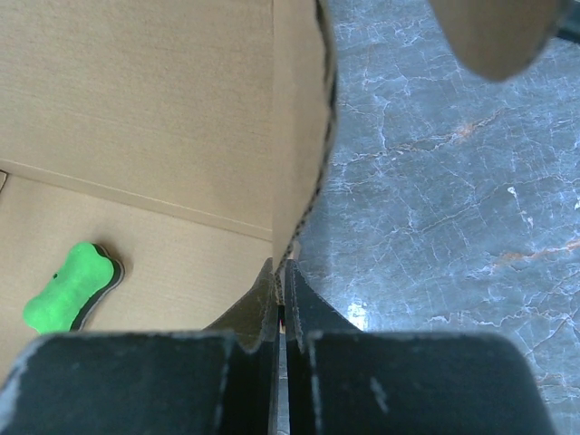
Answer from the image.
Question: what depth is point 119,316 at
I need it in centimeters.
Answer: 26.4

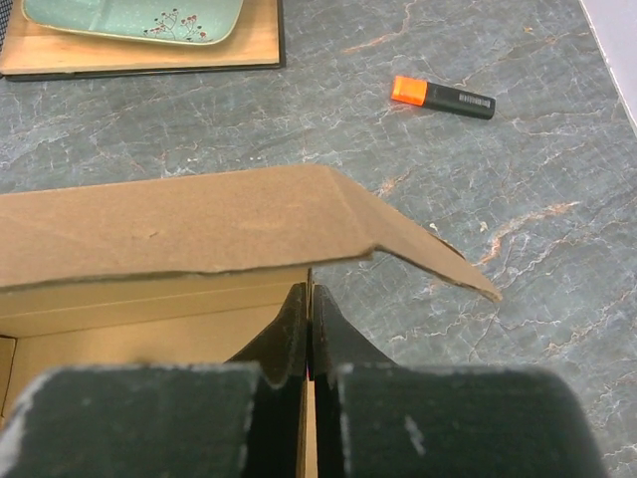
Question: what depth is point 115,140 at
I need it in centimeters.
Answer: 38.3

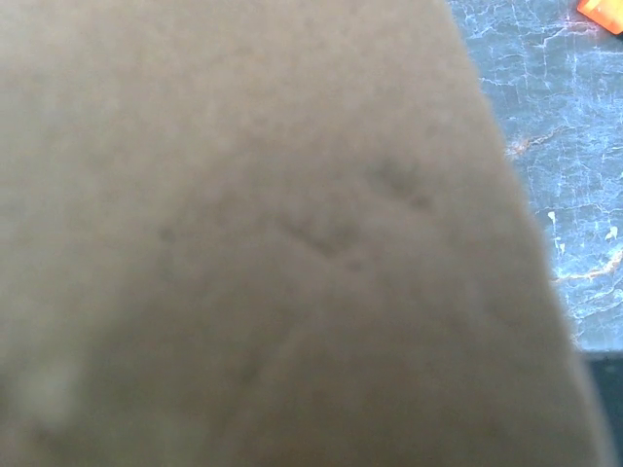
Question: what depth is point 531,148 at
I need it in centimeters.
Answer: 27.2

